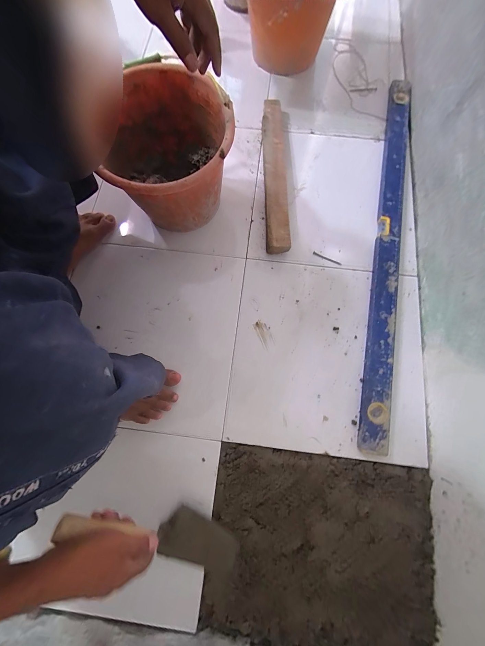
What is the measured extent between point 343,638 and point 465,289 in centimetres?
62.7

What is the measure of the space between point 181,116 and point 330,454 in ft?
2.514

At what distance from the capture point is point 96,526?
0.329m

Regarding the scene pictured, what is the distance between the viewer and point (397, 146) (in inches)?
24.90

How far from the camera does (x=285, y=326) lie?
0.528 meters

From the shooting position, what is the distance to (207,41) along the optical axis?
337 millimetres

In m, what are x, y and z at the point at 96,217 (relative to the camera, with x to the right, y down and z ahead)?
(-0.360, -0.261, 0.596)

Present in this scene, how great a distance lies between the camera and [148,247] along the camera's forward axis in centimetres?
58.2

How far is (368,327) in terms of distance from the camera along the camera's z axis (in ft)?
1.687

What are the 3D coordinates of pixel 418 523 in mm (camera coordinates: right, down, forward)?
(316, 361, 434)

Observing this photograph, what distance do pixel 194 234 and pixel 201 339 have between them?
0.850 feet

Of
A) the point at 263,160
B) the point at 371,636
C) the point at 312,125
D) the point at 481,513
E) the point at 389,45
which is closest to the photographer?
the point at 481,513

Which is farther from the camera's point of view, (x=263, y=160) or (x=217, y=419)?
(x=263, y=160)

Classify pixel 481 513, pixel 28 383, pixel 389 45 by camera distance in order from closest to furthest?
pixel 28 383 → pixel 481 513 → pixel 389 45

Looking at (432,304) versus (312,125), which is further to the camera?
(312,125)

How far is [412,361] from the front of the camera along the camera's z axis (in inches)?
19.94

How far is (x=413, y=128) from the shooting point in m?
0.640

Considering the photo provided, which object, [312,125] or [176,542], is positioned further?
[312,125]

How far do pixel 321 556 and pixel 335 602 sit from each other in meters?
0.069

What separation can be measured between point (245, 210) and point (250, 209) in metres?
0.014

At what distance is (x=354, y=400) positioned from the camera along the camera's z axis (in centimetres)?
48.9

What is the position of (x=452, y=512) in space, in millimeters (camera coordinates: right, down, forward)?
(348, 315, 401)

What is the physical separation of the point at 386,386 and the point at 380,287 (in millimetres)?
212
